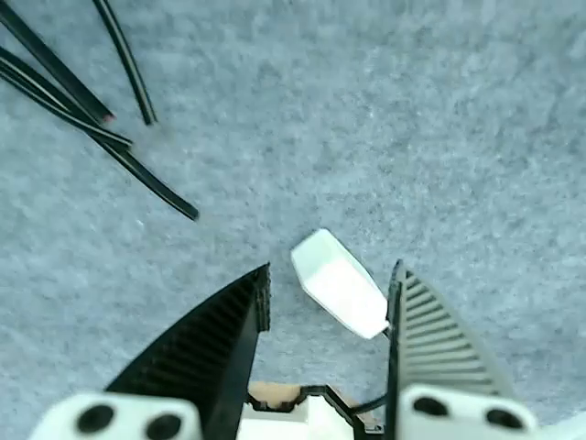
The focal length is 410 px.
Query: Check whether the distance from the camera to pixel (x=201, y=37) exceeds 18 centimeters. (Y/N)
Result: N
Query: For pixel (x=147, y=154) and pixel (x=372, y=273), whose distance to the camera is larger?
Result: Pixel (x=372, y=273) is the more distant one.
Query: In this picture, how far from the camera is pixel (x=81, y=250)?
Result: Approximately 19.6 centimeters.
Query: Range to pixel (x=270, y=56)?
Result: Estimated at 14.2 centimeters.
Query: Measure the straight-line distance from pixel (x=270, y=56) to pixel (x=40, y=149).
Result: roughly 9.9 centimeters
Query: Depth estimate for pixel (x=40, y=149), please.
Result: Depth: 16.5 centimeters.
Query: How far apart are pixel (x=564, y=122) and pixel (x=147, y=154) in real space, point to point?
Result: 15.8 centimeters
